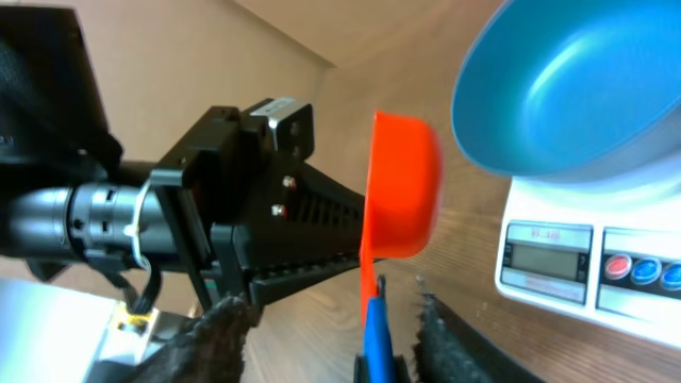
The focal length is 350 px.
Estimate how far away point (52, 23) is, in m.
0.139
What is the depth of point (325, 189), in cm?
17.3
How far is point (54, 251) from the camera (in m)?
0.161
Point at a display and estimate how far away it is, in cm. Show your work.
Position in the image: (547, 261)
Endpoints: (513, 255), (576, 266)
Apparent size = √((576 − 513)² + (266 − 255)²) = 64 px
Real size ≈ 4.6 cm
Depth = focal length × real size / apparent size = 350 × 4.6 / 64 = 25.2 cm
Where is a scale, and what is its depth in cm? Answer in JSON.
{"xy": [590, 260], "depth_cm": 23.7}
